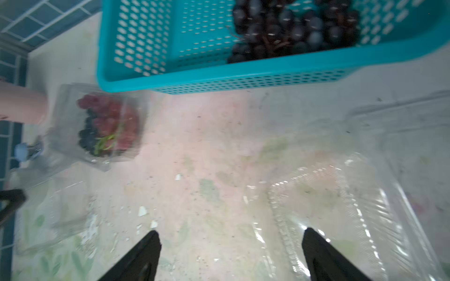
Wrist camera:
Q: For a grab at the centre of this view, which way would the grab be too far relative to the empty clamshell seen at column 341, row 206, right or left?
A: Left
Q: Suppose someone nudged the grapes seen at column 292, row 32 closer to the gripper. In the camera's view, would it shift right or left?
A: Left
